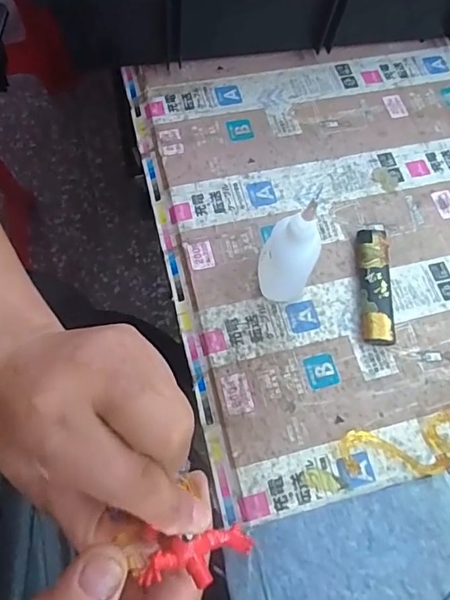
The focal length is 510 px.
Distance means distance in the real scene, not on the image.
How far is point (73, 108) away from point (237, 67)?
3.122 ft

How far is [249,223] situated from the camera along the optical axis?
0.361 metres

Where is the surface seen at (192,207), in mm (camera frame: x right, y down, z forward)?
(-23, -69, 360)

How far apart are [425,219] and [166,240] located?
19.2 centimetres

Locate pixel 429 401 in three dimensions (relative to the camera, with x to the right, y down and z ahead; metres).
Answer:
(0.127, 0.059, 0.333)

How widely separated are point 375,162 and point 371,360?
154 mm

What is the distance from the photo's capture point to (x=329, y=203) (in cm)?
37.1

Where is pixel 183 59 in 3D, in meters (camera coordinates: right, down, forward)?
(-0.035, -0.201, 0.396)

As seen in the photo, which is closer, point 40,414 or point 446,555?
point 40,414

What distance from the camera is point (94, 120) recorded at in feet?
3.879

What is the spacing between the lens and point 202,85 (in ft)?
1.297

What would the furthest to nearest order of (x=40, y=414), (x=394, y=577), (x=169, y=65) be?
(x=169, y=65)
(x=394, y=577)
(x=40, y=414)

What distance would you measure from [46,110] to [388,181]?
106.5cm

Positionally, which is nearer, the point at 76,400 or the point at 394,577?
the point at 76,400

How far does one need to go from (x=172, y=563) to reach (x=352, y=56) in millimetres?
396

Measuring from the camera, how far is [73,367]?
205 mm

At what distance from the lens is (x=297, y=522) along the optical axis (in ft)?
0.989

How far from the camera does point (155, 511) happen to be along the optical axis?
204mm

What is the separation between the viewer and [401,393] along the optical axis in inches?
13.12

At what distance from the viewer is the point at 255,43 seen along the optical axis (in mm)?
391

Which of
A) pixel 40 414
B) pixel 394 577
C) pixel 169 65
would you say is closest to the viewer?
pixel 40 414

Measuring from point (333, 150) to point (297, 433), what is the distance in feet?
0.689
